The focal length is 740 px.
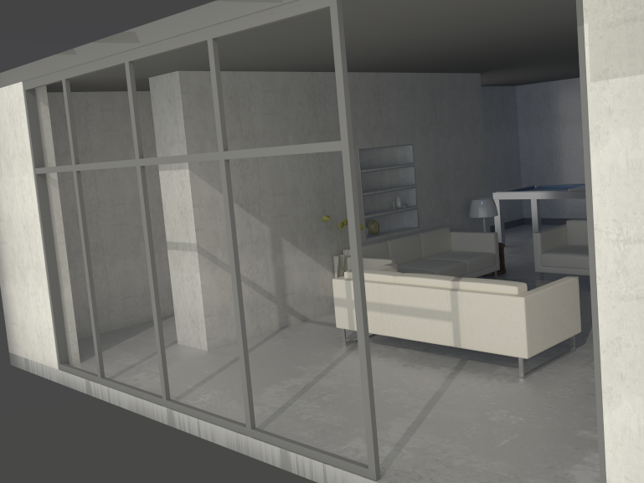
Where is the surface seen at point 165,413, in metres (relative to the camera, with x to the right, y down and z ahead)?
(-1.11, 1.23, 5.33)

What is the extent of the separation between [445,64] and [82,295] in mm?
4503

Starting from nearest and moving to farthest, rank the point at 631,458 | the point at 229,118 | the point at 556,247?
the point at 631,458 → the point at 229,118 → the point at 556,247

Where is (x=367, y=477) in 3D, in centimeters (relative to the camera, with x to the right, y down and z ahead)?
(24, 124, 393)

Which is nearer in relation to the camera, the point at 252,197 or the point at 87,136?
the point at 252,197

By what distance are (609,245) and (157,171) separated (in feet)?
20.3

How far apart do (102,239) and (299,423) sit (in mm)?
3854

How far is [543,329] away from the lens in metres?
5.32

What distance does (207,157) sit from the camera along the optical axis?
452 centimetres

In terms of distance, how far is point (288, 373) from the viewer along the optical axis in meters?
5.85

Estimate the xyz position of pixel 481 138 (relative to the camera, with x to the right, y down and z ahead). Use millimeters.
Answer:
(2089, -1346, 9662)

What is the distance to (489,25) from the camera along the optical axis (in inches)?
208

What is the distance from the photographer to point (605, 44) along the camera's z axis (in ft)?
8.75

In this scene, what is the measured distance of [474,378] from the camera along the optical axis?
5.34 meters

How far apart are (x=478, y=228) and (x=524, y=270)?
0.87m

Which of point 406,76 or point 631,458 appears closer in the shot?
point 631,458

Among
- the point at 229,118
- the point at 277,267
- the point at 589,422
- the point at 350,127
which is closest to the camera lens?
the point at 350,127

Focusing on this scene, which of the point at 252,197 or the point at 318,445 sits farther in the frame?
the point at 252,197

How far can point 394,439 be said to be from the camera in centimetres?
440

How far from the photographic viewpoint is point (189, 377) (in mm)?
5990

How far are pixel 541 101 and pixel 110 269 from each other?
8368mm

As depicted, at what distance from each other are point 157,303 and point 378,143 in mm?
3828

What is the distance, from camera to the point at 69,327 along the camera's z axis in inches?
260
